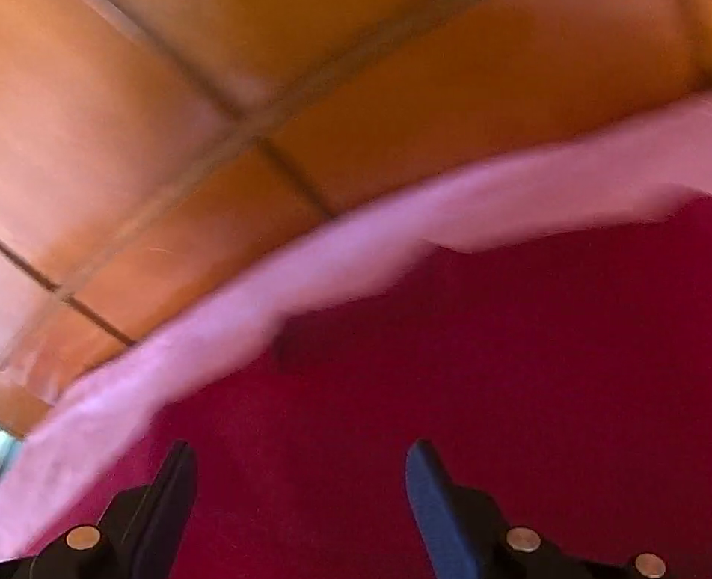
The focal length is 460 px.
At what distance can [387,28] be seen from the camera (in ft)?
1.125

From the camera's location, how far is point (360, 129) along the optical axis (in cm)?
41.4

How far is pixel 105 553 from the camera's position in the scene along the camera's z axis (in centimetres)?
6.2

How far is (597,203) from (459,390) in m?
0.154

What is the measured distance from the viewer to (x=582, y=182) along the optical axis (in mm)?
282

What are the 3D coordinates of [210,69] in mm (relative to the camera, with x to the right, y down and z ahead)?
(-129, -209, 381)

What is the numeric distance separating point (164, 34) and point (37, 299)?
0.478 m

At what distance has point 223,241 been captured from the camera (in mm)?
528

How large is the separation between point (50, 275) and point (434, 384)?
59.7 cm

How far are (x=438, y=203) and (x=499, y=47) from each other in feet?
0.495

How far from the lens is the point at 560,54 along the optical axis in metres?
0.332

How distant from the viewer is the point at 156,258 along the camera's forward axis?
21.69 inches

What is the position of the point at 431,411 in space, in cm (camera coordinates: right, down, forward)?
(3.9, 6.1, 22.8)

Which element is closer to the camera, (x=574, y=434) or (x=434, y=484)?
(x=434, y=484)

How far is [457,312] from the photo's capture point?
259 mm

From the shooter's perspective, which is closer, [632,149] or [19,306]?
[632,149]

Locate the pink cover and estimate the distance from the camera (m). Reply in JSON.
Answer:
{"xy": [672, 166], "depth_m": 0.239}

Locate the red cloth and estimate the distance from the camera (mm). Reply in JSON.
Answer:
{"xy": [448, 435], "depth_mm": 213}

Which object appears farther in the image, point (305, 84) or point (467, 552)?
point (305, 84)
